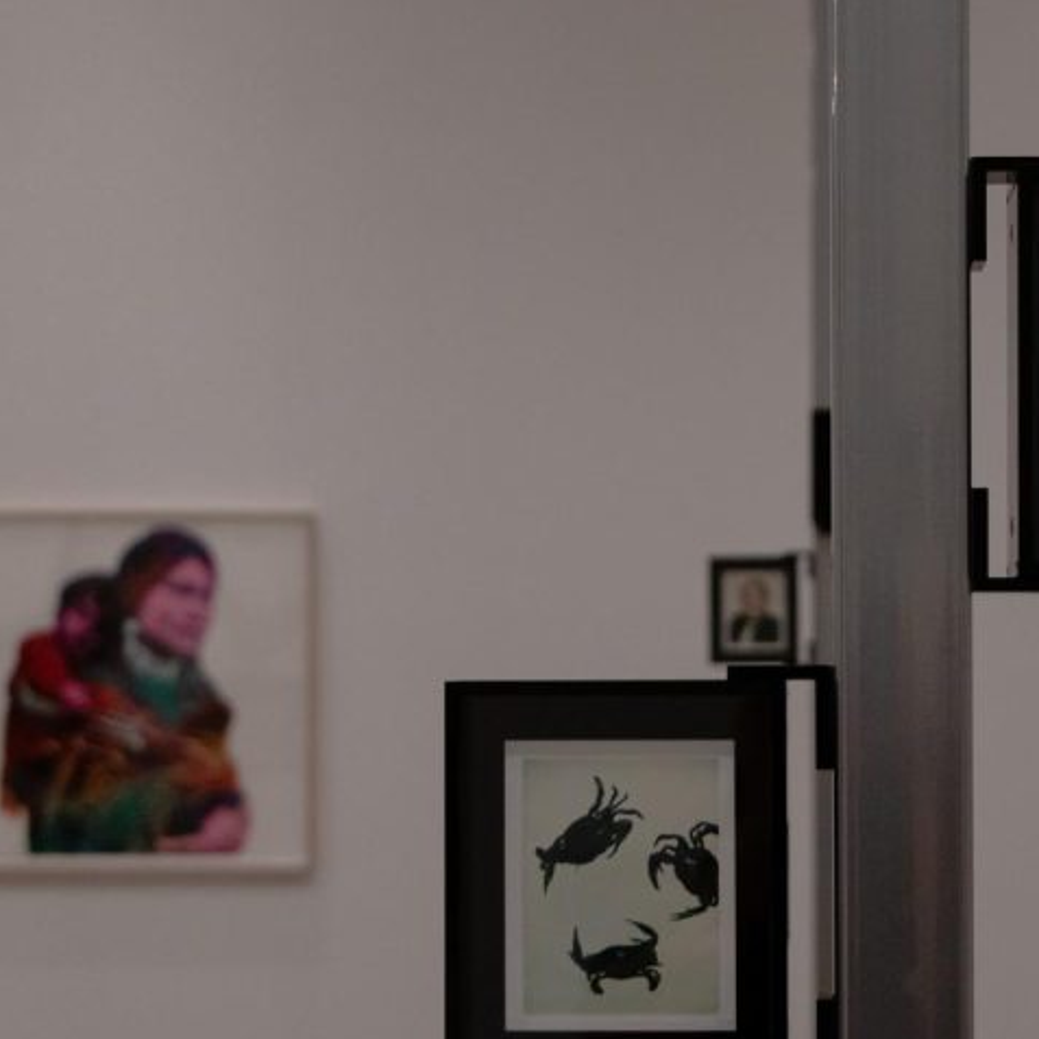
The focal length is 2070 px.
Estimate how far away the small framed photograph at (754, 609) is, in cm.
598.0
